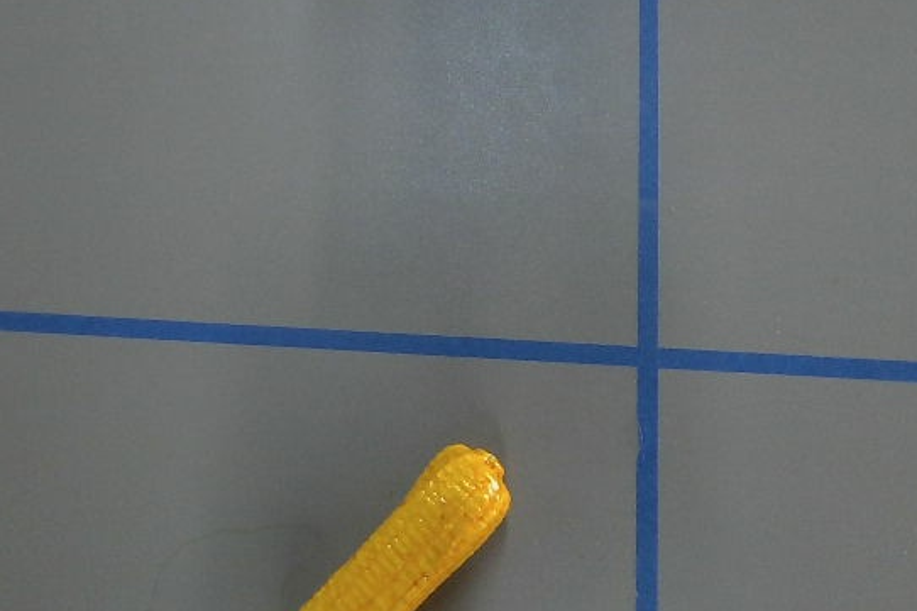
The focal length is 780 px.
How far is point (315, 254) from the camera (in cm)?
40.3
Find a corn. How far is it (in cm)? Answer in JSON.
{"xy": [455, 505], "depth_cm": 33.1}
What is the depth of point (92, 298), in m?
0.40
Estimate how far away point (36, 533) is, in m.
0.38
